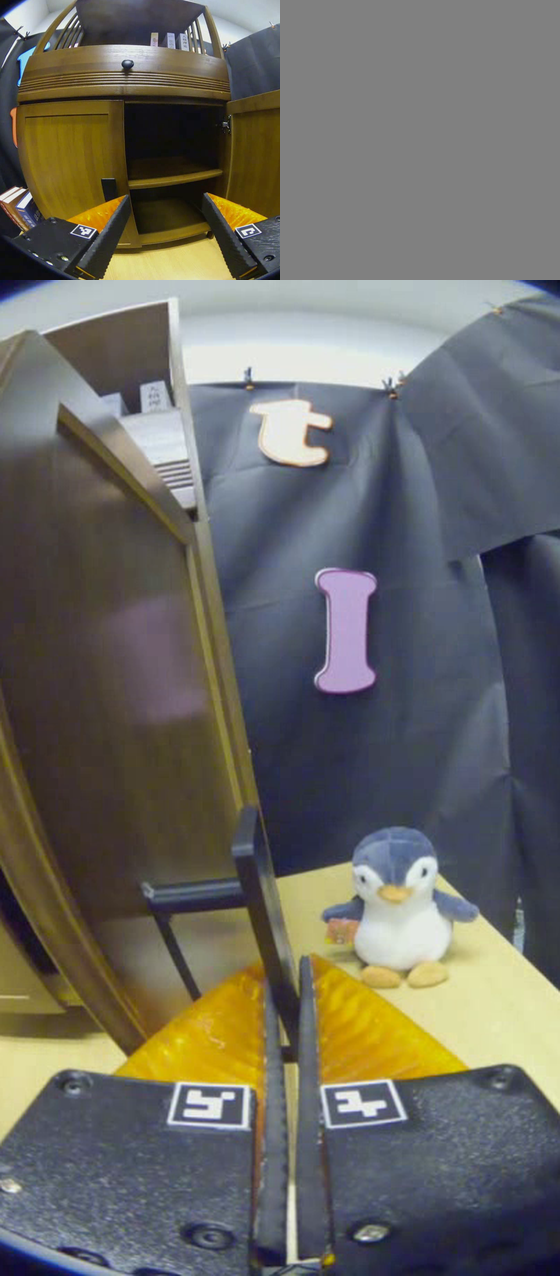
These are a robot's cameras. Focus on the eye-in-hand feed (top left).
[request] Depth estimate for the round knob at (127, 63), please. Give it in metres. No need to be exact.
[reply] approximately 0.26 m
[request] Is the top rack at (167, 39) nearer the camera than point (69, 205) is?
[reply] no
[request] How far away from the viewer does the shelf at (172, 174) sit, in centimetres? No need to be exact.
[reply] approximately 35 cm
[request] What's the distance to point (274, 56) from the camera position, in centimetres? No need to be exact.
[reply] approximately 42 cm
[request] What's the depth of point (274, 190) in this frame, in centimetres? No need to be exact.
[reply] approximately 18 cm
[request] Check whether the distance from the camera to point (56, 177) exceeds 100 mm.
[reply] yes
